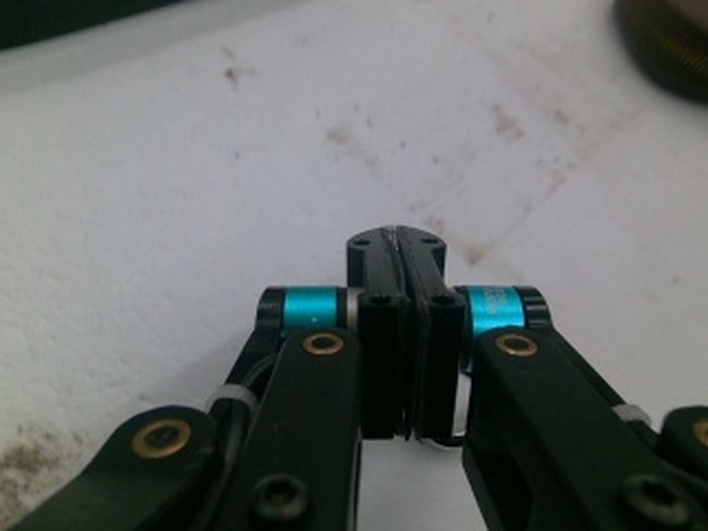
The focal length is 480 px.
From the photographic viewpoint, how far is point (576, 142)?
209 millimetres

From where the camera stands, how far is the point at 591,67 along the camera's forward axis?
0.244 metres

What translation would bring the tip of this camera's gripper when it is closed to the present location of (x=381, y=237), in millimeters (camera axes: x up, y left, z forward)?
(13, 2, 6)

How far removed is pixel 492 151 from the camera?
0.639 feet

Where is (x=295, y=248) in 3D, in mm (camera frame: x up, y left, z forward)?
(5, 19, 152)

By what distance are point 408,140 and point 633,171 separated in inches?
3.98

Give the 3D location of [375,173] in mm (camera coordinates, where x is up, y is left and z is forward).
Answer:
(34, -8, 176)

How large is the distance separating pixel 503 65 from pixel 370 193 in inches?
4.47

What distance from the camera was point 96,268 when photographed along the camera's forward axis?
5.33 inches

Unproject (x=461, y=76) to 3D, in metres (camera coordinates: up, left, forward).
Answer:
(0.086, -0.049, 0.218)

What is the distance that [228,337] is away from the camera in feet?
0.434

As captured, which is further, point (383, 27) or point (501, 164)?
point (383, 27)

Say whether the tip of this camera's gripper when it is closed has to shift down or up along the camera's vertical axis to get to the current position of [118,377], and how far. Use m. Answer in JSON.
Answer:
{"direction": "down", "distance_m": 0.022}

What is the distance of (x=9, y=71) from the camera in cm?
16.8

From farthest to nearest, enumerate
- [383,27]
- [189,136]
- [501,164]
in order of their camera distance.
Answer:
[383,27]
[501,164]
[189,136]

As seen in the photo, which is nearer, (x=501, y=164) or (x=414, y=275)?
(x=414, y=275)

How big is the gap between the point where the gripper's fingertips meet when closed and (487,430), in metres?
0.044

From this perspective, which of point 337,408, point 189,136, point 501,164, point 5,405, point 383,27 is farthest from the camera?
point 383,27

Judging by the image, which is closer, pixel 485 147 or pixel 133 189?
pixel 133 189

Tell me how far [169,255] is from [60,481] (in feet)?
0.209

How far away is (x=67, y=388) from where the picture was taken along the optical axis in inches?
4.61

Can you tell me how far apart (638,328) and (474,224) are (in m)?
0.065

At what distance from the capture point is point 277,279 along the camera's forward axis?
14.5 cm

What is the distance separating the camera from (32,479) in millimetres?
106

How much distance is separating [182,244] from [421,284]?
0.086 metres

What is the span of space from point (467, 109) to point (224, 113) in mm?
102

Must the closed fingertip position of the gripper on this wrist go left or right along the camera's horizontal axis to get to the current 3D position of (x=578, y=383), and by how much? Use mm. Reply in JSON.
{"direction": "right", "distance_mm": 21}
